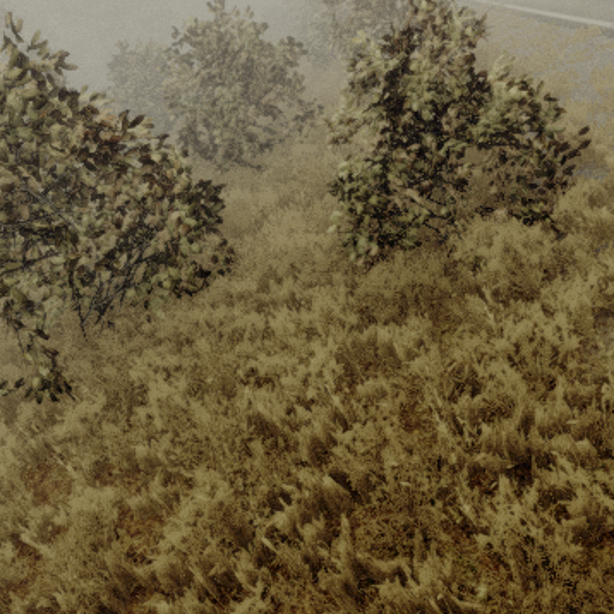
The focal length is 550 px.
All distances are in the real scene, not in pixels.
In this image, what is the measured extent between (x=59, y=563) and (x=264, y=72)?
1042 cm

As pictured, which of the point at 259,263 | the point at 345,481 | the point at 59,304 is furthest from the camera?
the point at 59,304

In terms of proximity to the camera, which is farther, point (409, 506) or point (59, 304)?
point (59, 304)

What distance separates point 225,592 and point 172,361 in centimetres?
245

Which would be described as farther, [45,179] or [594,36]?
[594,36]

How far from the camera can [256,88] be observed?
11.8 m

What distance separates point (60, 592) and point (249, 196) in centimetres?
679

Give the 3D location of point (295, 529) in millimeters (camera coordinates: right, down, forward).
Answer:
(-81, 1460, 3714)

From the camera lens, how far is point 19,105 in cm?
454

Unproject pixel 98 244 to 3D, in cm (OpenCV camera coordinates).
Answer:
(-213, -65, 549)

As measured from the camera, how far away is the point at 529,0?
1836 cm

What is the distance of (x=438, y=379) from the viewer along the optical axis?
423 cm

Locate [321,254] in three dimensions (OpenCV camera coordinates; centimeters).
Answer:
(15, -61, 619)

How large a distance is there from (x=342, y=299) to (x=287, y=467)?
1891 mm

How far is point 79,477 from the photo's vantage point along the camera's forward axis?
185 inches

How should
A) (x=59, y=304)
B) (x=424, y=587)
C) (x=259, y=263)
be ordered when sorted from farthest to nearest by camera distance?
1. (x=59, y=304)
2. (x=259, y=263)
3. (x=424, y=587)

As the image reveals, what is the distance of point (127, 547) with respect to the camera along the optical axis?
424 centimetres

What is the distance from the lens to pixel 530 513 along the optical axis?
10.0ft

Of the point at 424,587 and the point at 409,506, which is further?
the point at 409,506

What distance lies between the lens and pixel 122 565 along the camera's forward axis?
3.80 meters

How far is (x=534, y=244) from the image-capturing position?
5.13 metres

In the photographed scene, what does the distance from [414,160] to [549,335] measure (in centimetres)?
254

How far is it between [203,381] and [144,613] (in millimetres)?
2251
